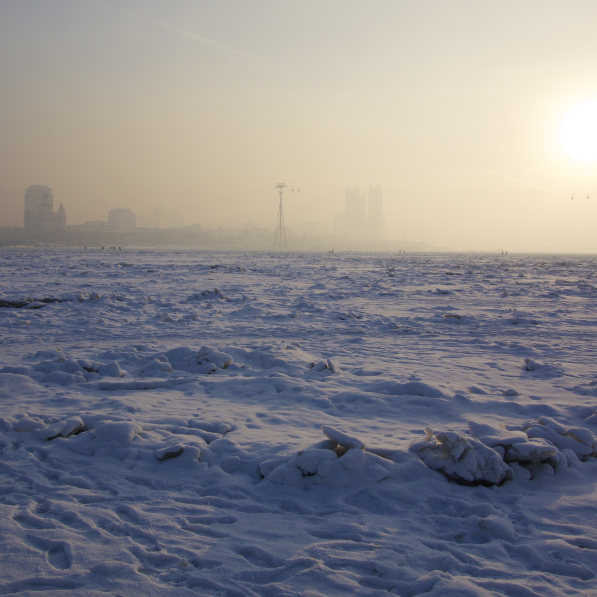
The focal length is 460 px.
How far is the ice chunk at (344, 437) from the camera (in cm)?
411.3
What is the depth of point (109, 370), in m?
6.91
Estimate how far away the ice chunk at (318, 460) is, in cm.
391.1
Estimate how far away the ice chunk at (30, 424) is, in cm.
477.0
